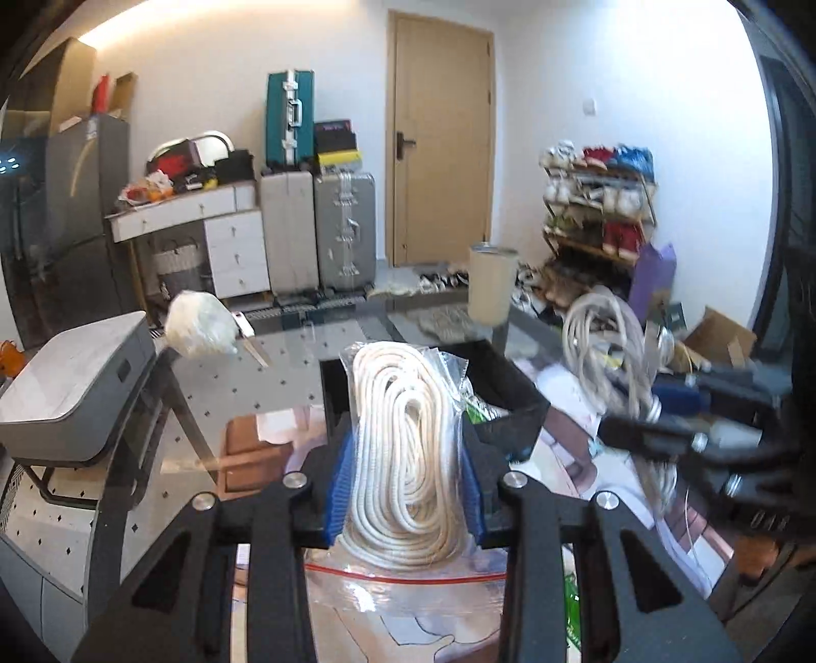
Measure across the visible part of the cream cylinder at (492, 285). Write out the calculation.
Physical size ≈ 7.3 cm
Endpoints: (469, 283), (513, 287)
Size in pixels = √((513 − 469)² + (287 − 283)²) = 44 px
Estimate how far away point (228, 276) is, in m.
1.571
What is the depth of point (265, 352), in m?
0.444
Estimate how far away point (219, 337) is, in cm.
40.7
